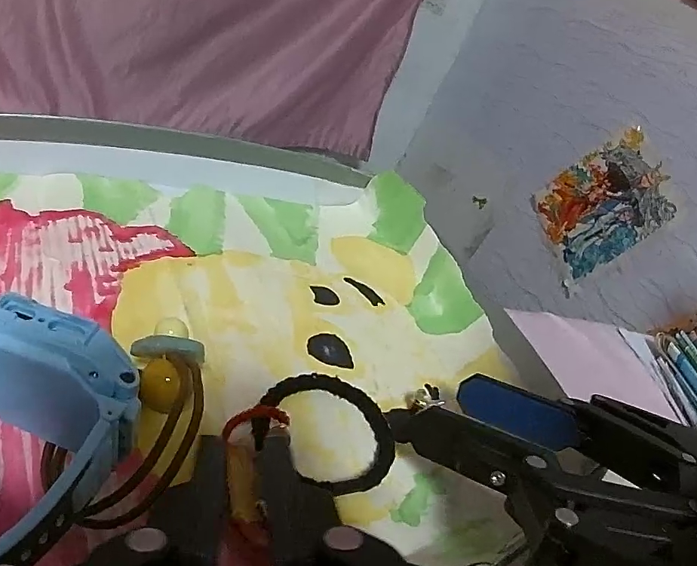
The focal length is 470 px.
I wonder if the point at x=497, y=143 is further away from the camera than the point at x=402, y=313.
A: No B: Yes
B: Yes
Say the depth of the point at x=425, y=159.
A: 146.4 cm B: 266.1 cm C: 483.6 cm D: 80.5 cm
A: 146.4 cm
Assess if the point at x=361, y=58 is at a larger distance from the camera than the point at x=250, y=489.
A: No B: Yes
B: Yes
